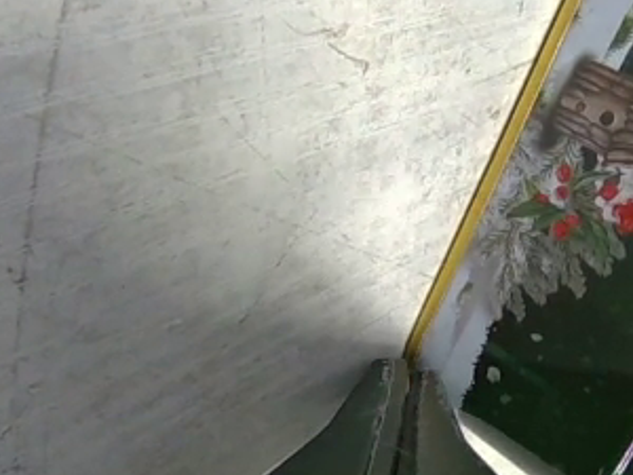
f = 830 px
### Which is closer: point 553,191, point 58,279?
point 58,279

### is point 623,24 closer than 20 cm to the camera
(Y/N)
Y

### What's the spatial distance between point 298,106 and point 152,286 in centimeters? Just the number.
2.8

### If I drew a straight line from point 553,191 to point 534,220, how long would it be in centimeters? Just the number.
0.5

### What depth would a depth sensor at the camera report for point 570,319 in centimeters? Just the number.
11.7

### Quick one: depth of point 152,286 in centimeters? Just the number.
10.2

